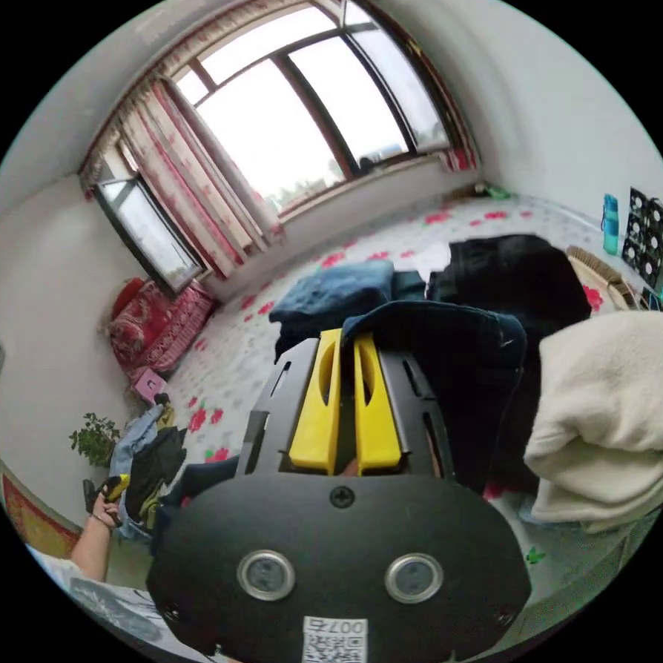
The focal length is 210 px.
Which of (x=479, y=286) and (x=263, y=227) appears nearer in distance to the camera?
(x=479, y=286)

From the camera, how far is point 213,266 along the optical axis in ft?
5.658

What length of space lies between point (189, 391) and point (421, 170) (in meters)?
2.211

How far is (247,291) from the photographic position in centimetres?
185.1

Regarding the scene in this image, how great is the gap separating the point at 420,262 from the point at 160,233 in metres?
2.381

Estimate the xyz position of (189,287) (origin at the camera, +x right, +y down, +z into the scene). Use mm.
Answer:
(-1388, -436, 1748)

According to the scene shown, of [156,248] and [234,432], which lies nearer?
[234,432]

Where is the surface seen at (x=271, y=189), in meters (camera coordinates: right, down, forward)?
(-0.541, -1.259, 1.569)

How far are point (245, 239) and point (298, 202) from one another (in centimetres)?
56.7

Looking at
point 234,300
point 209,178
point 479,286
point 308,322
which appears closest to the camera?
point 479,286

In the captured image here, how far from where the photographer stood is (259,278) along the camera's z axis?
1.832m

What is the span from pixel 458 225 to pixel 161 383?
2.321 meters

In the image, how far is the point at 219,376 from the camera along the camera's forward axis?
3.246 feet

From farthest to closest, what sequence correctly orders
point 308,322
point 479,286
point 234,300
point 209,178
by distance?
point 234,300, point 209,178, point 308,322, point 479,286

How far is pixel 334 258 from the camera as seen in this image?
1383mm

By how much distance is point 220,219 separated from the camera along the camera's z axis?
4.798 ft

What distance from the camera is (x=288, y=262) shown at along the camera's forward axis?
1743mm

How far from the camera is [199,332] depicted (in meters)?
1.697

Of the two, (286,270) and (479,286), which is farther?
(286,270)

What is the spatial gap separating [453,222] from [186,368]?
2.075 m

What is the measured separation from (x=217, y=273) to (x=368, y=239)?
139.9 cm

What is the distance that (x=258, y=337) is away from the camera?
107.6cm

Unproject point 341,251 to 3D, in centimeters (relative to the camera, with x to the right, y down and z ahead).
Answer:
(6.9, -57.5, 142.9)
